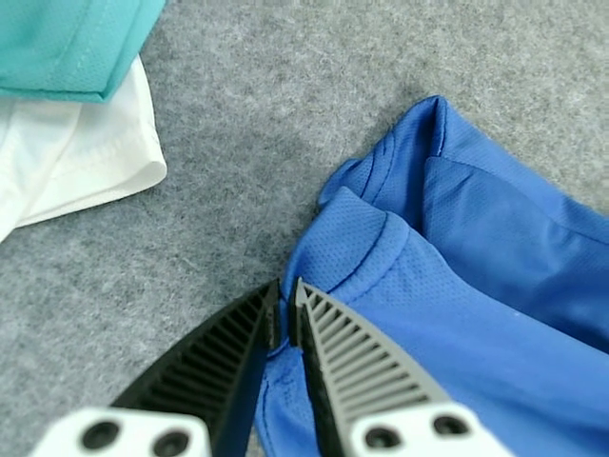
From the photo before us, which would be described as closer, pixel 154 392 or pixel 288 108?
pixel 154 392

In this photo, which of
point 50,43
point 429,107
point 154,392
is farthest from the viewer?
point 429,107

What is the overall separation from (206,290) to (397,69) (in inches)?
4.75

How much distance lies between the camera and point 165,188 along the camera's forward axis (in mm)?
157

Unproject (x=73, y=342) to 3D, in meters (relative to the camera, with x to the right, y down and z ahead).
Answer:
(-0.075, 0.039, 0.146)

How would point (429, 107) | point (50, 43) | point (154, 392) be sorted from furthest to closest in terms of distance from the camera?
point (429, 107) > point (50, 43) > point (154, 392)

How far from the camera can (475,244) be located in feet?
0.558

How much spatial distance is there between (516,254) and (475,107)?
0.224 ft

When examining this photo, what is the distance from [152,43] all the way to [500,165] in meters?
0.144

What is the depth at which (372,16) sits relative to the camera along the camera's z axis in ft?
0.602

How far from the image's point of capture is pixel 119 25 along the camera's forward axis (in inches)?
5.35

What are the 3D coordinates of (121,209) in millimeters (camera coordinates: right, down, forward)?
(-62, -5, 152)

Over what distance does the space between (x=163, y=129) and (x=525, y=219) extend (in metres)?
0.146

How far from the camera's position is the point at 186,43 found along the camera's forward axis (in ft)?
0.531

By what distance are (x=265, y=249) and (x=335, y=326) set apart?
0.064 metres

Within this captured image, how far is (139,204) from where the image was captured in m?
0.154

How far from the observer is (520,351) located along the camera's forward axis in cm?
16.0

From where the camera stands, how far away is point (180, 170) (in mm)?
158

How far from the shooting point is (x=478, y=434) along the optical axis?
72mm

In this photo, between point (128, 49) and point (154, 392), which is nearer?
point (154, 392)

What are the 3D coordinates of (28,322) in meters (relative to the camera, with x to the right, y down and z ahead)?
(-0.088, 0.032, 0.142)

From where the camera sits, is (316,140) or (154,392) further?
(316,140)

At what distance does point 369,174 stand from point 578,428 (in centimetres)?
12.8
